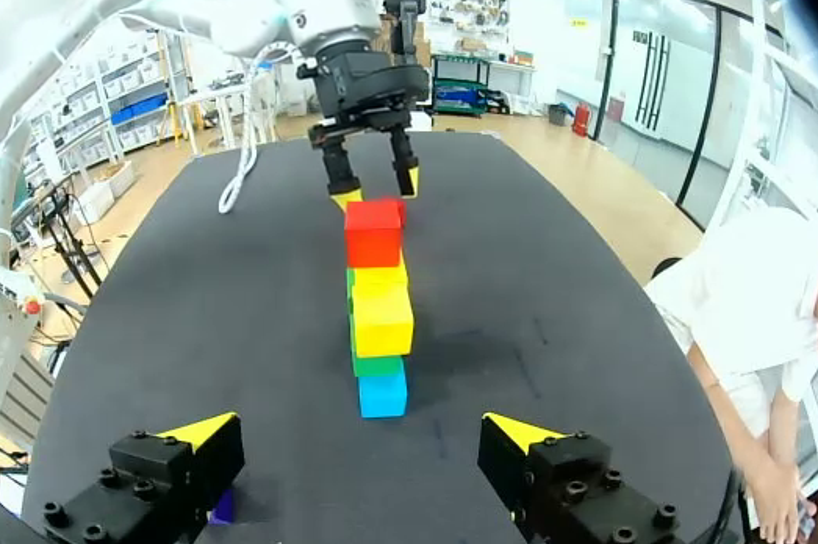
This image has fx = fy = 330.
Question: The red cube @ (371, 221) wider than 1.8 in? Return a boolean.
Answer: False

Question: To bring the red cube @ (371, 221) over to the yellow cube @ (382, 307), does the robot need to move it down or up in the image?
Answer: Down

